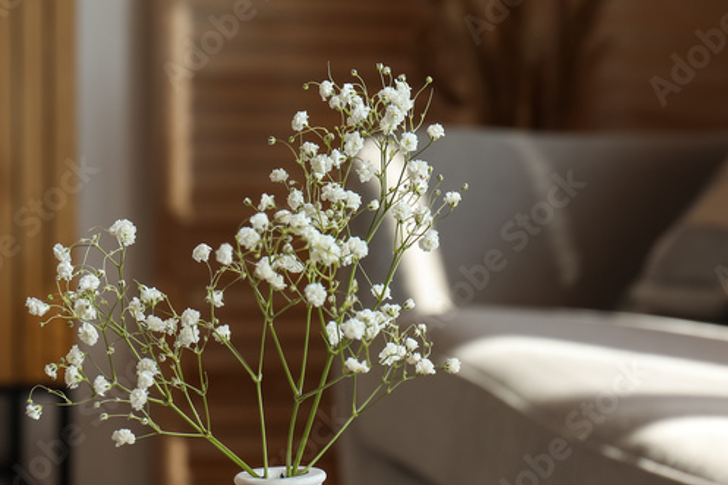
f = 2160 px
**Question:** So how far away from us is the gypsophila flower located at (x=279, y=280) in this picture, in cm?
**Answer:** ~94.4 centimeters.

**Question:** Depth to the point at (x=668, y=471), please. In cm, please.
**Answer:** ~155.2 centimeters.

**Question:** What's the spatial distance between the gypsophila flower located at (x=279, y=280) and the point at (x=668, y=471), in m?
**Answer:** ~0.661 meters.

